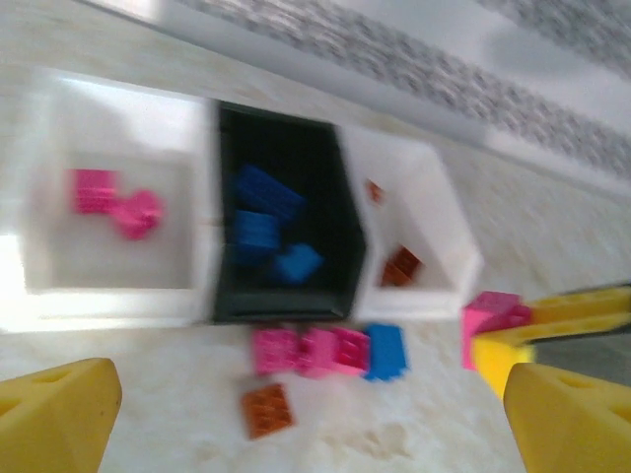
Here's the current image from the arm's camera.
gripper to the orange lego at (266, 408) move?? left right up down fwd back
Reply in plain English. 3.2 centimeters to the left, 15.7 centimeters down and 12.5 centimeters forward to reach the orange lego at (266, 408).
Tell the distance of the fingers tips to the blue lego at (388, 364). Tell me briefly. 24.3 centimeters in a straight line.
State whether the black container at (297, 150) appears left or right of the gripper. Answer in a sentence. It's left for the black container at (297, 150).
Straight-line distance, gripper fingertips to the pink lego at (274, 345)? Tell me briefly. Around 21.4 centimeters to the pink lego at (274, 345).
How far in the gripper's pointing direction does the black container at (297, 150) lie beyond the fingertips? Answer in a sentence. That'd be 31.4 centimeters.
